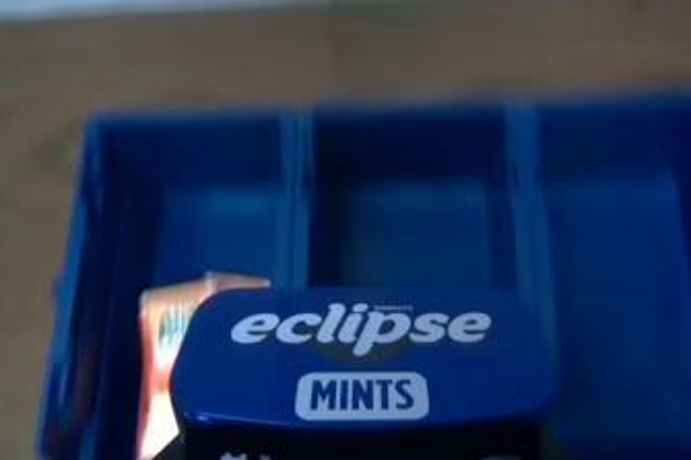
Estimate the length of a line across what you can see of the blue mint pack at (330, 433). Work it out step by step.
Physical size ≈ 3.4 cm
Opposite edges: (182, 433), (539, 433)
Apparent size = 539 - 182 = 357 px
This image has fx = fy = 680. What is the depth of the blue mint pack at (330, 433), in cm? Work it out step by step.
Depth = focal length * physical size / apparent size = 680 * 3.4 / 357 = 6.5 cm
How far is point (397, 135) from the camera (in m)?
0.32
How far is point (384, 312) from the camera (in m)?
0.07
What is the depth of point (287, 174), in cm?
29.4
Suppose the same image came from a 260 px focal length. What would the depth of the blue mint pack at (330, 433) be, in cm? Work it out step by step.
Depth = focal length * physical size / apparent size = 260 * 3.4 / 357 = 2.5 cm
